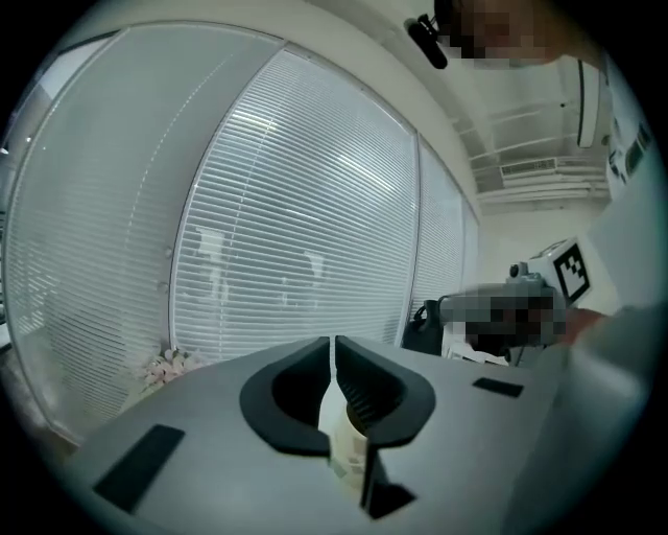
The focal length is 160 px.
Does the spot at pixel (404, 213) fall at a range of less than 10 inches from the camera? No.
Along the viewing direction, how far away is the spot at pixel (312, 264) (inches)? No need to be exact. 22
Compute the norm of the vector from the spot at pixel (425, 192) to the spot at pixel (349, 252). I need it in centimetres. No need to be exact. 80
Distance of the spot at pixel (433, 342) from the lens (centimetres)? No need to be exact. 84
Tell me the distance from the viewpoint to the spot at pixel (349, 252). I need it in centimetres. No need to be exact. 65
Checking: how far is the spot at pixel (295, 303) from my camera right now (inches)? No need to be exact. 21
